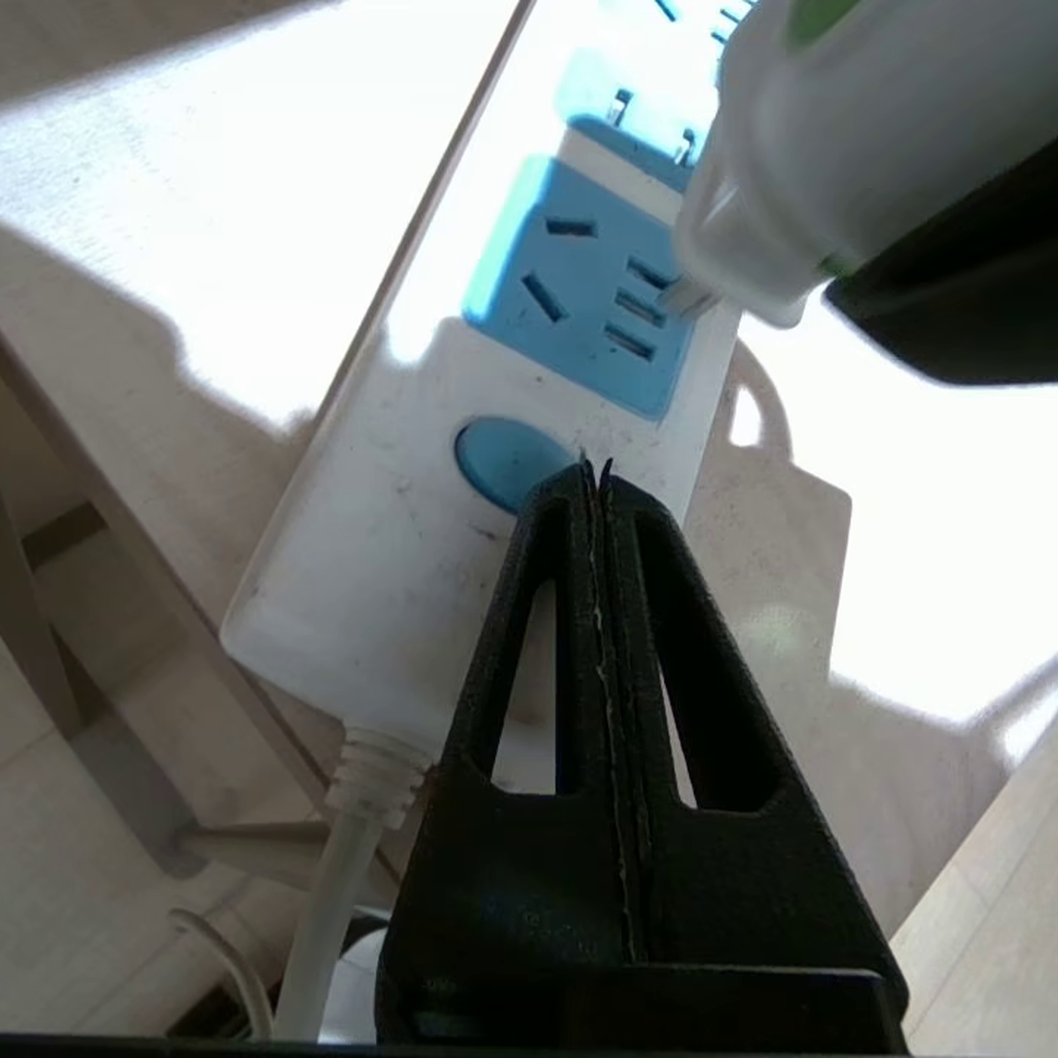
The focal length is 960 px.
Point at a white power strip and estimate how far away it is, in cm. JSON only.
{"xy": [363, 592], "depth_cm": 13.0}
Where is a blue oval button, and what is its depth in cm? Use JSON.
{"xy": [507, 453], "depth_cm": 13.9}
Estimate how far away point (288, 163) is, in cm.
17.5
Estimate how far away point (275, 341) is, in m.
0.17
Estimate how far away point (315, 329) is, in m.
0.17
